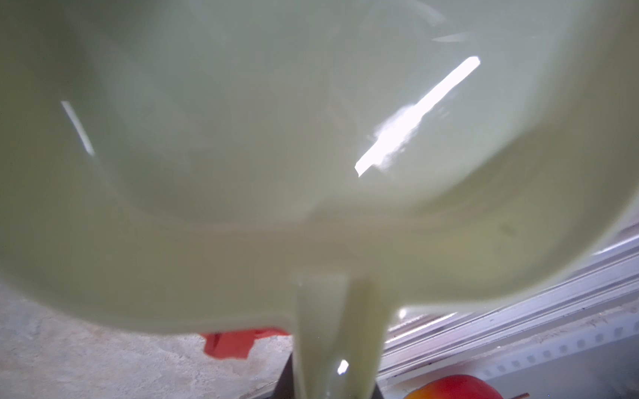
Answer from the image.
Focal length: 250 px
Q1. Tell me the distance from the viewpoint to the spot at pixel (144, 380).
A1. 15.9 centimetres.

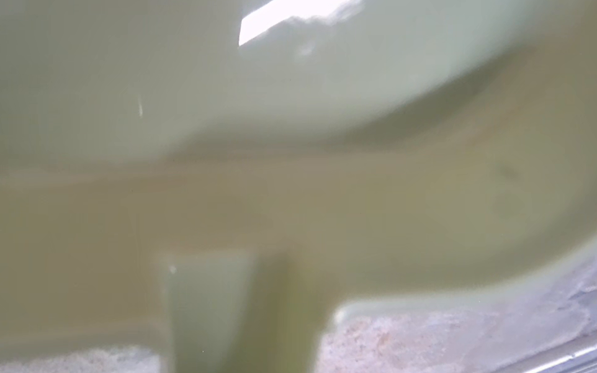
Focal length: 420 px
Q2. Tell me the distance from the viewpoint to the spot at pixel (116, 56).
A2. 6.1 centimetres.

